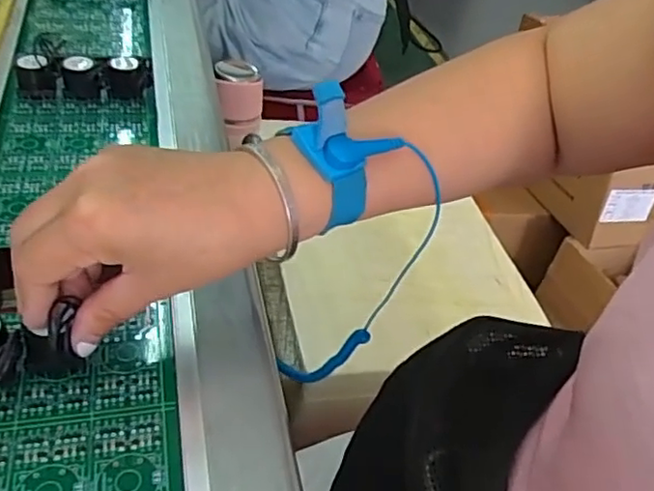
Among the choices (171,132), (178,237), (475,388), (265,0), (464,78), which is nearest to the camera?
(178,237)

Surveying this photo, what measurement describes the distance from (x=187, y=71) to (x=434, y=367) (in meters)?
0.31

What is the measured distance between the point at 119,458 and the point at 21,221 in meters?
0.11

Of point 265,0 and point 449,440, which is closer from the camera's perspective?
point 449,440

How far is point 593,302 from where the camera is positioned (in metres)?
1.13

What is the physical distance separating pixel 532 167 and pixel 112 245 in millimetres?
232

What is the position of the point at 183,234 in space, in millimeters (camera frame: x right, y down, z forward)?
(-59, -5, 254)

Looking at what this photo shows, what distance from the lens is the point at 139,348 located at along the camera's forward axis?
31.6 cm

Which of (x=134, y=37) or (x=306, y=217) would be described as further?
(x=134, y=37)

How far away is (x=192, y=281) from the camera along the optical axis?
0.888 ft

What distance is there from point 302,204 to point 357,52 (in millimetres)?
886

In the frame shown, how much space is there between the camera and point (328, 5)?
3.403 feet

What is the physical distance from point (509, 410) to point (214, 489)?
0.632 feet

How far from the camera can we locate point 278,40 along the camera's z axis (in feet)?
3.38

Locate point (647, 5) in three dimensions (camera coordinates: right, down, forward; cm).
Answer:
(14.8, -11.1, 28.7)

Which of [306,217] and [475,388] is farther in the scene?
[475,388]

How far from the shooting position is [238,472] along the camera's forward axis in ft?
0.87

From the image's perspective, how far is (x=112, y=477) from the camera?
0.867 feet

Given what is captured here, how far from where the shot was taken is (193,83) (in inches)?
19.56

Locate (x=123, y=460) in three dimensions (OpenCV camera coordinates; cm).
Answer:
(-8.9, 9.4, 27.1)

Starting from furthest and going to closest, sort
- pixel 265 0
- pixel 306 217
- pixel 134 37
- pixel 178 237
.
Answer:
pixel 265 0 → pixel 134 37 → pixel 306 217 → pixel 178 237

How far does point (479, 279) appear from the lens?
70.9 centimetres

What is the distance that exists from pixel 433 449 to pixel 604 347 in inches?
5.01
